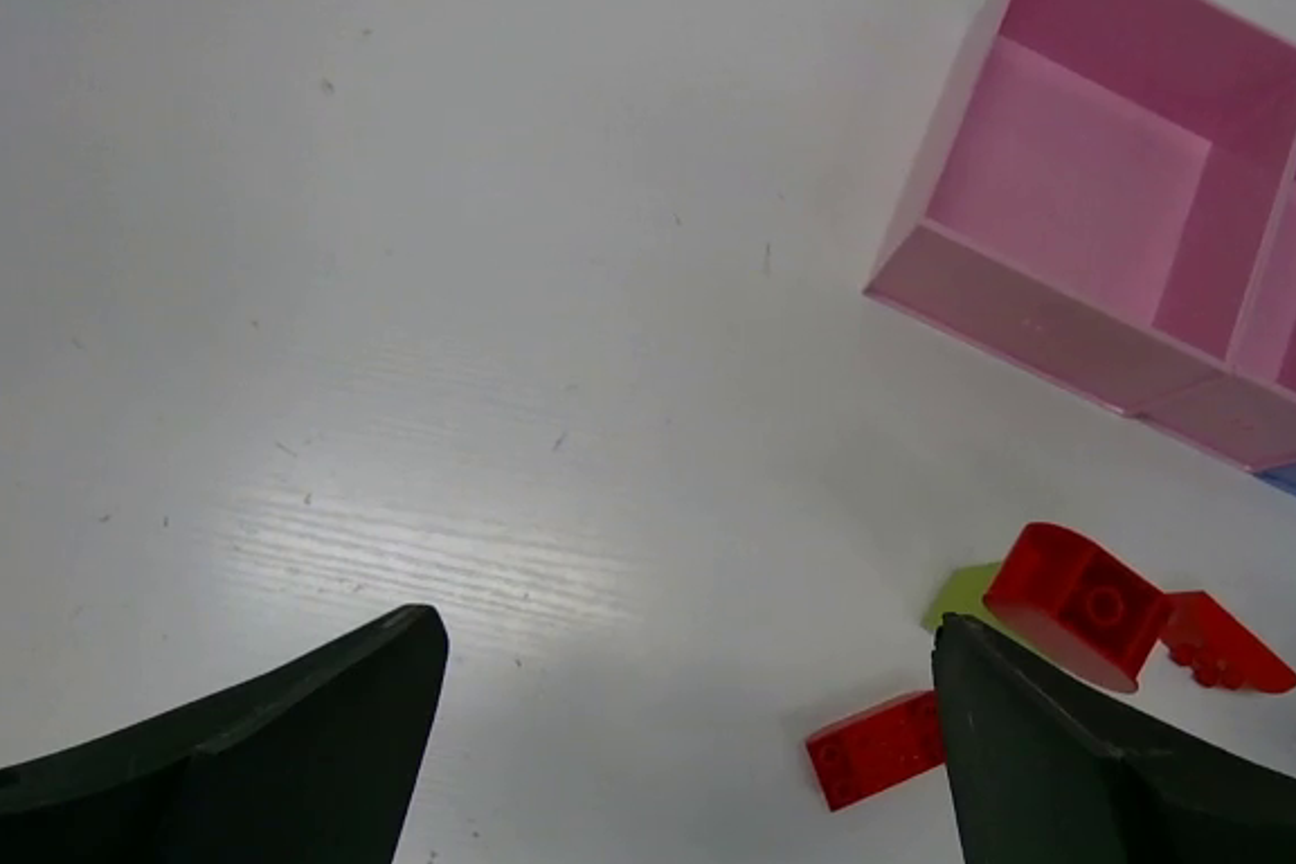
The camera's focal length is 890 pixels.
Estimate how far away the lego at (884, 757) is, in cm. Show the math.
True size ≈ 3.4 cm
Endpoints: (864, 712), (896, 784)
Apparent size = √((896 − 864)² + (784 − 712)²) = 79 px
Depth = focal length × true size / apparent size = 890 × 3.4 / 79 = 38.3 cm
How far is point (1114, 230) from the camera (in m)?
0.449
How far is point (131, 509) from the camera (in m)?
0.365
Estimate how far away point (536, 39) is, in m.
0.417
